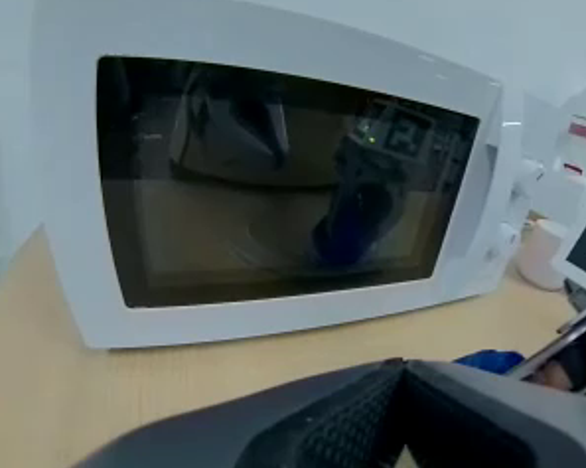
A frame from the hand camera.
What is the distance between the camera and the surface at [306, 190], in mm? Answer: 213mm.
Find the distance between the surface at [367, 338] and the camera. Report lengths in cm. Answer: 28.3cm.
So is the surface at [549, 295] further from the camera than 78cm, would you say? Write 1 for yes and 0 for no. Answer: 0
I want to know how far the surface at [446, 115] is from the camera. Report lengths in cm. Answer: 19.6cm.
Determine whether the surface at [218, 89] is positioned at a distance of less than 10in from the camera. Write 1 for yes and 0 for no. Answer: 1
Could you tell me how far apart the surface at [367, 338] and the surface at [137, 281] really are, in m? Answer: 0.205m.
